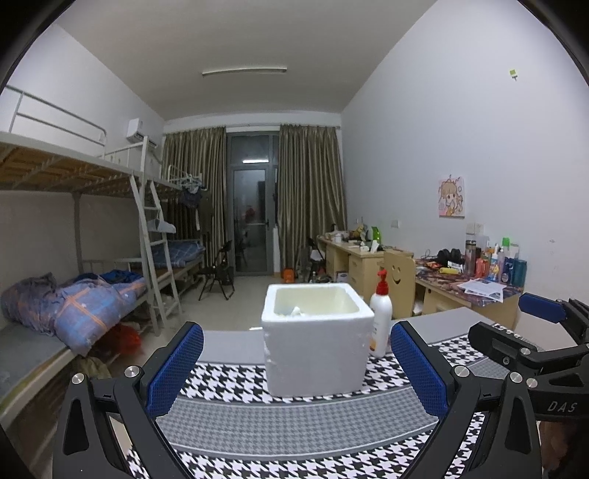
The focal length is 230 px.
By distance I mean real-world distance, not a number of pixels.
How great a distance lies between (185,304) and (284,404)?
2.706 meters

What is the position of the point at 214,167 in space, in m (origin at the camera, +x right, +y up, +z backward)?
(-1.430, 1.547, -3.552)

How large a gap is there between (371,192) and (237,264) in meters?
2.637

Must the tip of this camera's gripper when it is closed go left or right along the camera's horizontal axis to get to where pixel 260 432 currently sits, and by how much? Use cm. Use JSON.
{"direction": "left", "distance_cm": 5.4}

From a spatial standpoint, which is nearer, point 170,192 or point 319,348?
point 319,348

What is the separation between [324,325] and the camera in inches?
12.63

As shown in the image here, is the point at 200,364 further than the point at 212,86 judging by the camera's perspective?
No

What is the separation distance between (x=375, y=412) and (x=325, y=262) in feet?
9.931

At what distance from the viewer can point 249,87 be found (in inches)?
108.35

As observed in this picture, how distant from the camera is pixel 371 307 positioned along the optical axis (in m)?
0.469

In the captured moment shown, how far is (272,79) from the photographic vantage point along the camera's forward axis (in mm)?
2584

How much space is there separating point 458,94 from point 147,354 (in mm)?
3238

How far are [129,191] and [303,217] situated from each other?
109.14 inches

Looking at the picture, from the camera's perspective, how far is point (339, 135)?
3824 mm

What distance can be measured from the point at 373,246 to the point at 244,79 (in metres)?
2.942

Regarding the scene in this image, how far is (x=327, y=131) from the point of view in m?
3.725

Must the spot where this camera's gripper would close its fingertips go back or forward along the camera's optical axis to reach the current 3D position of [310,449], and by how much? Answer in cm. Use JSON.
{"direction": "forward", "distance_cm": 10.0}

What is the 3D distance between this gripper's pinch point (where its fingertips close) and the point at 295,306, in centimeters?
35.5

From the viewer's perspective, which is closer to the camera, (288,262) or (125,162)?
(125,162)

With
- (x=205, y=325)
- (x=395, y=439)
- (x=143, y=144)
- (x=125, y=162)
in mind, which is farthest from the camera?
(x=125, y=162)

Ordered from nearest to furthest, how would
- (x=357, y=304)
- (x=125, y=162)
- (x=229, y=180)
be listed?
(x=357, y=304), (x=125, y=162), (x=229, y=180)

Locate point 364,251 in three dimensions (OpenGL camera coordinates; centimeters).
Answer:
(66.1, 5.2, -211.6)

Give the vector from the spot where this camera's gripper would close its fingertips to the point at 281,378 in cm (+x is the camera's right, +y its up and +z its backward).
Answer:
(-2.5, -16.6, -20.5)

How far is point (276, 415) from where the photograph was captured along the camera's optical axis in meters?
0.302

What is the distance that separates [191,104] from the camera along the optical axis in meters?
2.945

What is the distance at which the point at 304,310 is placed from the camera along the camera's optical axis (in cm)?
48.1

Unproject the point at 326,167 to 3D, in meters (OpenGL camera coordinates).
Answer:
(0.545, 1.592, -3.822)
